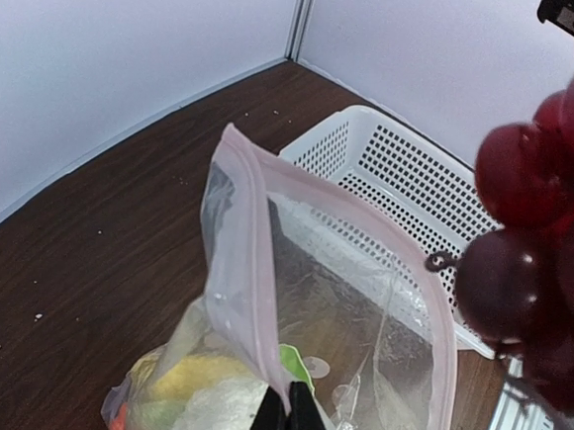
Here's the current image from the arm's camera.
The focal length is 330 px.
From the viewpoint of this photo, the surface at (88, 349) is 30.4 centimetres away.
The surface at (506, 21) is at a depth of 47.6 centimetres.
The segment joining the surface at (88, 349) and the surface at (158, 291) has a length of 11.0 centimetres.
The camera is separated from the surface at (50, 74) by 35.1 centimetres.
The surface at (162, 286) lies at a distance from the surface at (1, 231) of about 27.2 centimetres.
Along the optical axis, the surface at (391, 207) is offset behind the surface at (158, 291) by 14.8 centimetres.
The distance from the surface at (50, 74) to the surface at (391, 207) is 54.8 centimetres.
